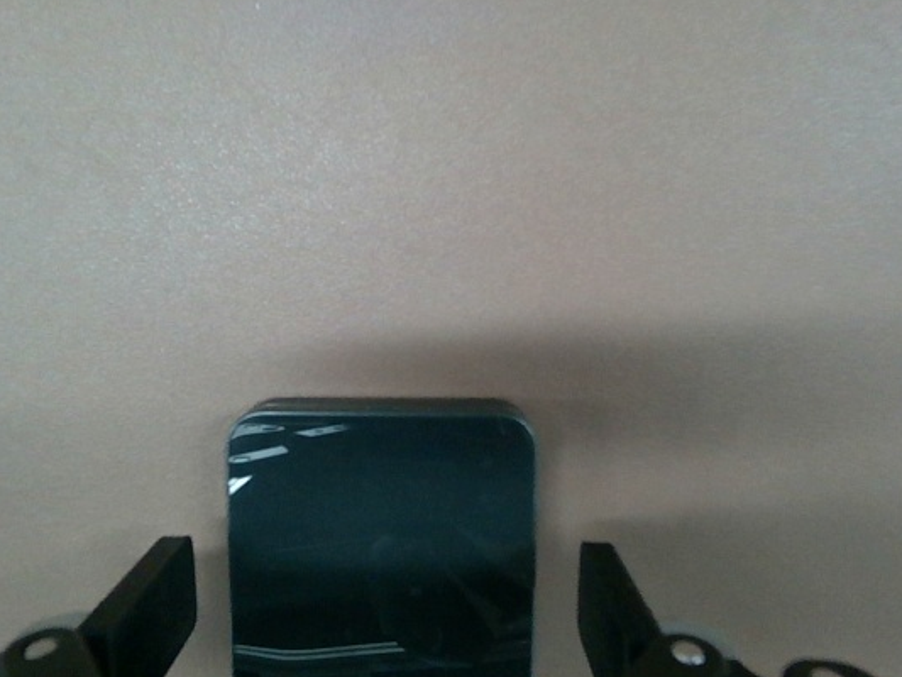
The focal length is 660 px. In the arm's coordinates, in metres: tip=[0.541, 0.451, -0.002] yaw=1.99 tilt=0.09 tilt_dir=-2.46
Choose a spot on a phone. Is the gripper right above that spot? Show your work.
Phone: at (385, 552)
Spot straight below the gripper: (392, 557)
Error right in the image: about 0.000 m
Error up in the image: about 0.007 m
Image right, in the arm's axes = (cos(yaw), sin(yaw)) = (cos(1.99), sin(1.99)) = (-0.407, 0.913)
Image up, in the arm's axes = (-sin(yaw), cos(yaw)) = (-0.913, -0.407)
Move = error right * image right + error up * image up = 0.000 * (-0.407, 0.913) + 0.007 * (-0.913, -0.407) = (-0.006, -0.003) m
New position = tip + move = (0.541, 0.451) + (-0.006, -0.003) = (0.535, 0.448) m
Length of the move = sqrt((-0.006)^2 + (-0.003)^2) = 0.007 m
Lined up (within 0.02 m)? 0.007 < 0.02, so yes
